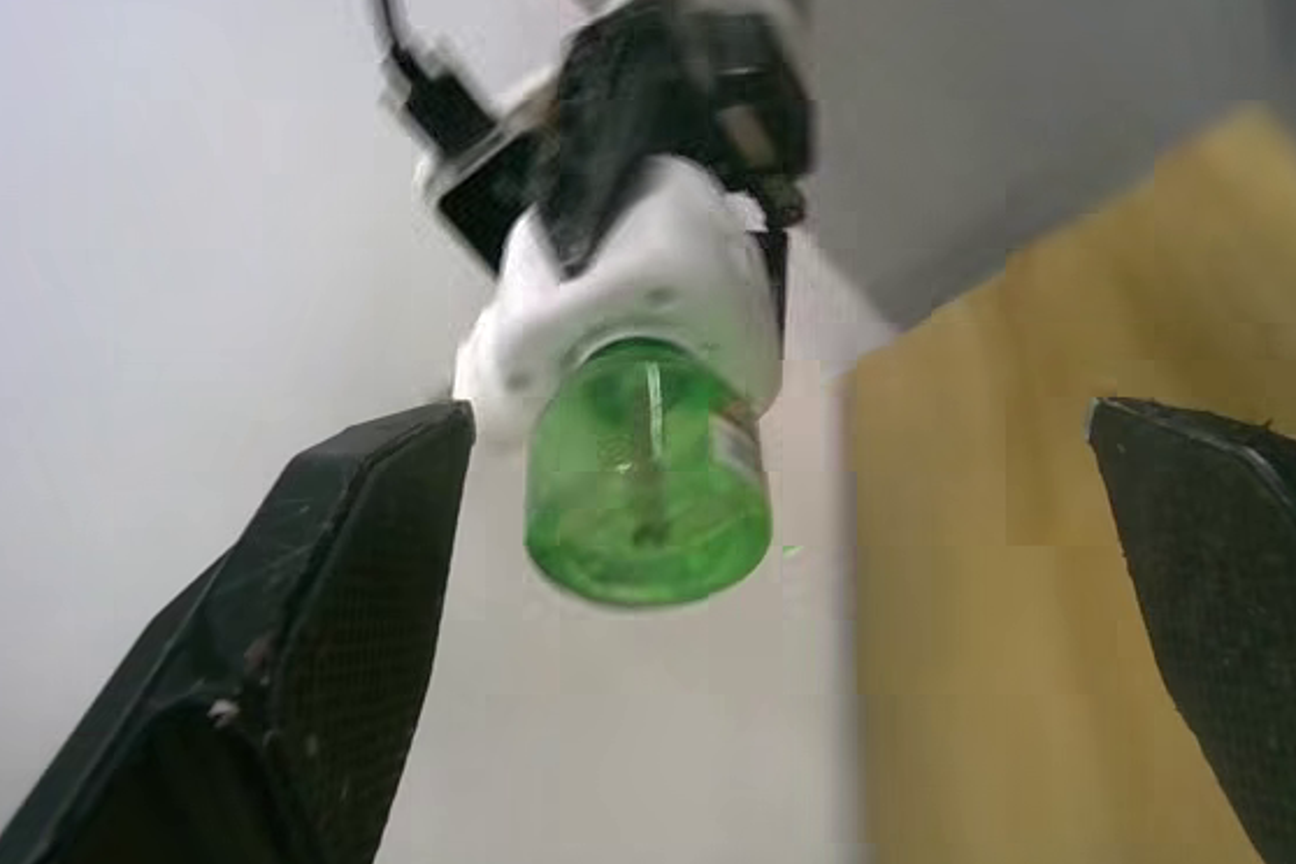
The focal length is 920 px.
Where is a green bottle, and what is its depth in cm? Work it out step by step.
Position in the image: (649, 505)
Edge pixels: (649, 340), (649, 605)
Size in the image = 605 - 340 = 265 px
Real size: about 4.2 cm
Depth = focal length * real size / size in the image = 920 * 4.2 / 265 = 14.6 cm
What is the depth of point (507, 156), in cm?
23.5
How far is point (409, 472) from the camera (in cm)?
8.2
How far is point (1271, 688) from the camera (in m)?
0.070
